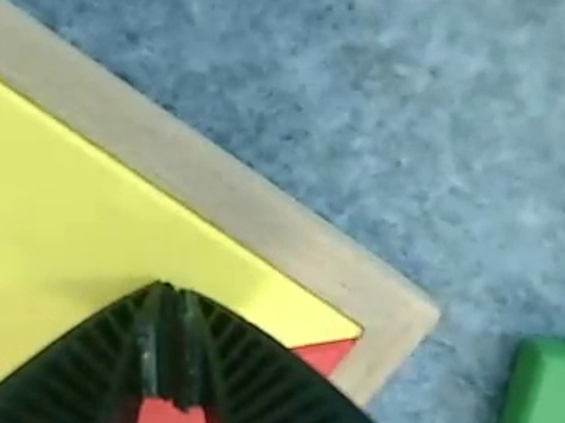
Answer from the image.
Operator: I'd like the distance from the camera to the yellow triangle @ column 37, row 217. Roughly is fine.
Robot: Around 12 centimetres.
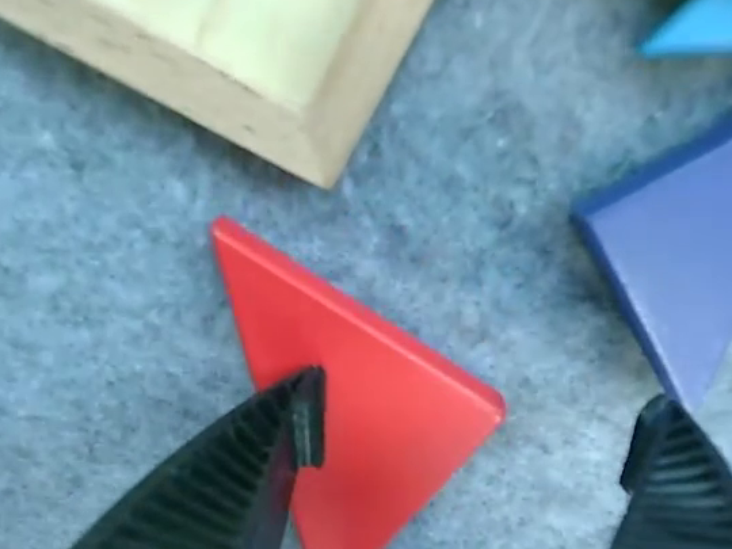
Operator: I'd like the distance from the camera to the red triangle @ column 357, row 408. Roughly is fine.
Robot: Around 12 centimetres.
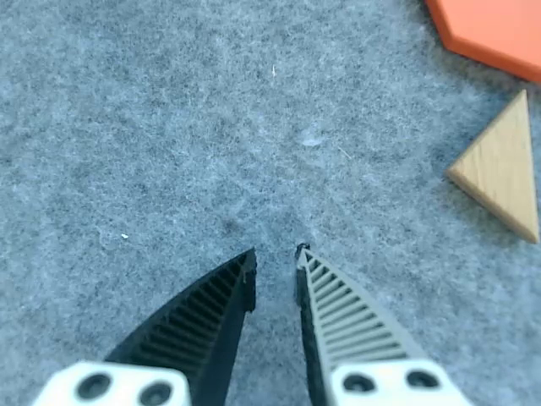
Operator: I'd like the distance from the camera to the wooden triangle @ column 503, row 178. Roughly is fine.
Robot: Around 12 centimetres.
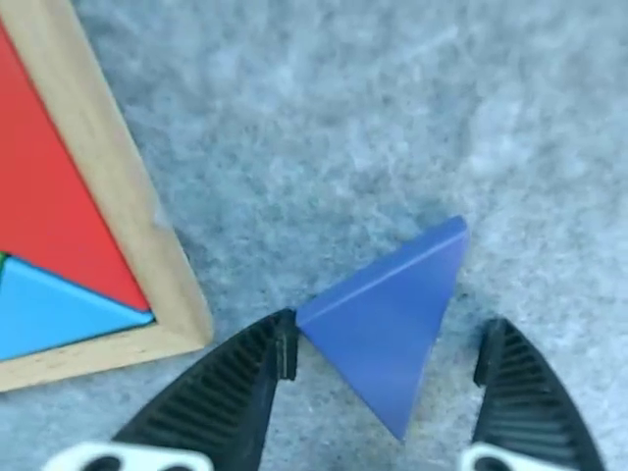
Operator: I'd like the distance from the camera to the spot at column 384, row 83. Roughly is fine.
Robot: Around 9 centimetres.
